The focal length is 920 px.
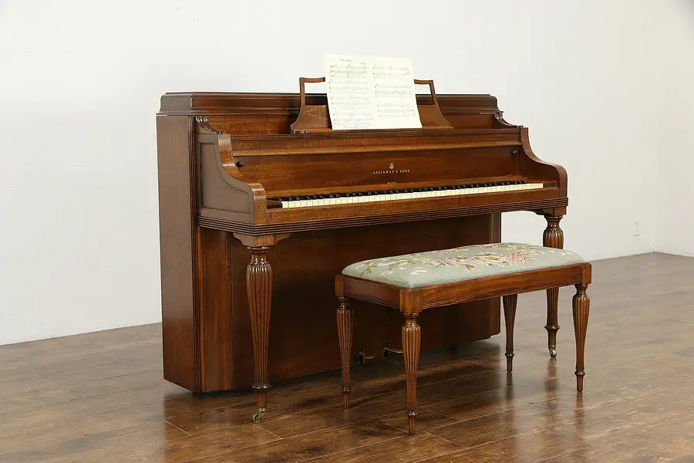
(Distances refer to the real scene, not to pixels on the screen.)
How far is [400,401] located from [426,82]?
52.1 inches

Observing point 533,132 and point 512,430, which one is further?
point 533,132

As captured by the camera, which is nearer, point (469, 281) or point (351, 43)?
point (469, 281)

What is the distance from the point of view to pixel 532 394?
3430 millimetres

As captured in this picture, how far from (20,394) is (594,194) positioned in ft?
14.7

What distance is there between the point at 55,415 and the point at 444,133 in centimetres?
186

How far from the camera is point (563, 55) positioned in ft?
20.7

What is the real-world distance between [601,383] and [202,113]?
6.03ft

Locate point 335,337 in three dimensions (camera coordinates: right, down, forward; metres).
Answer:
(-0.05, 0.43, 3.73)

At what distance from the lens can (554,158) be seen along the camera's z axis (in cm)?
637

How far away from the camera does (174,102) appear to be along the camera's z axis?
3.38 metres

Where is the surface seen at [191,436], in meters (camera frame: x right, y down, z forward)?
(-0.51, 0.67, 3.01)

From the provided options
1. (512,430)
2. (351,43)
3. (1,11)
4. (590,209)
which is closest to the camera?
(512,430)

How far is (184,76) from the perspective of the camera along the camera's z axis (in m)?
4.72

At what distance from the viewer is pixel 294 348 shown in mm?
3629

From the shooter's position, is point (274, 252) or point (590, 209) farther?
point (590, 209)

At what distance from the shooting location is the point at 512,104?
6.09 metres

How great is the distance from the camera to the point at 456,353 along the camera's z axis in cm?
407

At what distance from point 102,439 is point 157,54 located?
89.6 inches

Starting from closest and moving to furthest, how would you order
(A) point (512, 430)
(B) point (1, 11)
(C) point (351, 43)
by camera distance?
(A) point (512, 430) < (B) point (1, 11) < (C) point (351, 43)

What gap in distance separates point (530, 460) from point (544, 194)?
4.64 ft

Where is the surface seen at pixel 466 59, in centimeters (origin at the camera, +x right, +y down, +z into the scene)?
(75, -109, 579)

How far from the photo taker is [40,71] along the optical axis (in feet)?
14.1
